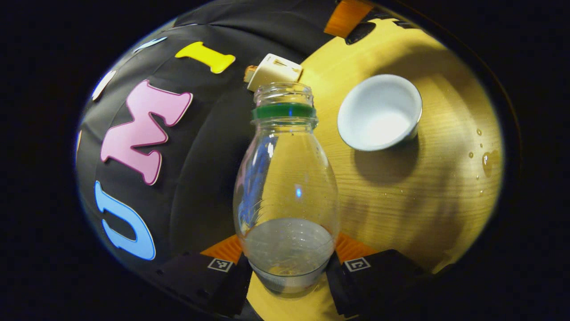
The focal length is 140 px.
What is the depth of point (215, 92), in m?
0.428
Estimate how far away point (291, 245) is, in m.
0.071
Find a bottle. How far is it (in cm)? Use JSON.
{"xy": [286, 192], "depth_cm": 7.2}
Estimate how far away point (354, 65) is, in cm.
20.0
